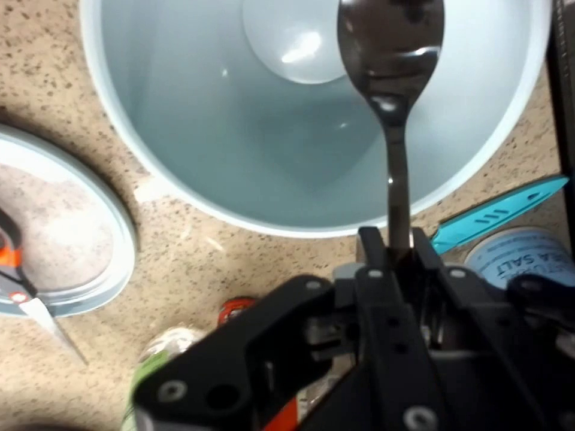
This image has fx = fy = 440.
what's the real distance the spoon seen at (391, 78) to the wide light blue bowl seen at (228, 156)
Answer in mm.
Roughly 98 mm.
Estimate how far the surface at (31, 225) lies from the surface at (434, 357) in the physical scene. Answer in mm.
Roughly 331 mm.
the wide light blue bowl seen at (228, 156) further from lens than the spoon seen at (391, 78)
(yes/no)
Yes.
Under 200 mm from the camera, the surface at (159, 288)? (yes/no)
No.
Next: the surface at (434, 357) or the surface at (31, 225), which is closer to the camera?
The surface at (434, 357).
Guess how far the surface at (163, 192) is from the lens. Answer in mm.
Roughly 322 mm.
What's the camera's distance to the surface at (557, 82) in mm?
Roughly 262 mm.
